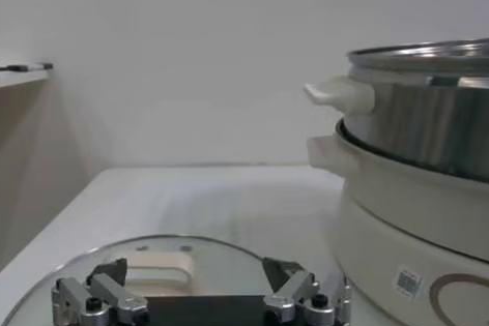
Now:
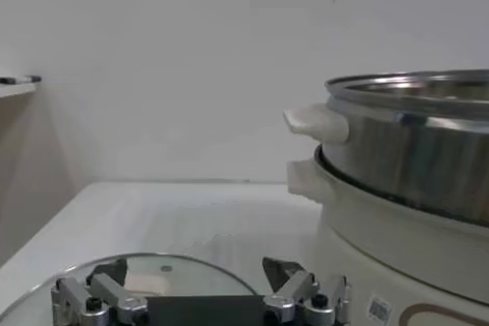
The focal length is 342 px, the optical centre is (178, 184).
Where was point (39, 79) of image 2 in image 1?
[51, 66]
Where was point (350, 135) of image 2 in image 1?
[376, 102]
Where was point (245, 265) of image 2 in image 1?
[266, 245]
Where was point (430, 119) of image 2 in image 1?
[464, 80]
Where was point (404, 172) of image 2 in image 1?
[435, 137]
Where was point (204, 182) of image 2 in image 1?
[219, 165]
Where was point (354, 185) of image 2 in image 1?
[381, 155]
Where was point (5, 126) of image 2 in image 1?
[19, 115]
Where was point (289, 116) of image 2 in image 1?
[311, 88]
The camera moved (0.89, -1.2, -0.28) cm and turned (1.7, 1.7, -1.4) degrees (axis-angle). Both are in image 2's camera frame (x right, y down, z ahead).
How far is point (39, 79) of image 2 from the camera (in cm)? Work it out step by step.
Same point in image 1: (51, 66)
Lens distortion: small
With the camera's turn undone = (51, 66) rotated by (-1.7, -1.7, 1.4) degrees = (43, 73)
Disparity in y = 73 - 79 = -6 px, too small to triangulate
Depth ≈ 66.2 cm
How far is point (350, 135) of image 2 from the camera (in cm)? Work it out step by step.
Same point in image 1: (376, 102)
Lens distortion: small
With the camera's turn undone = (376, 102) rotated by (-1.7, -1.7, 1.4) degrees = (363, 119)
Disparity in y = 119 - 135 = -16 px
Pixels from centre = 119 - 184 = -65 px
Depth = (focal length · move down - pixels from centre · move ahead) / disparity = (342 · (-1.2) - (-65) · (-0.28)) / (-16) = (-410.4 - 18.2) / (-16) = -428.6 / (-16) = 26.8 cm
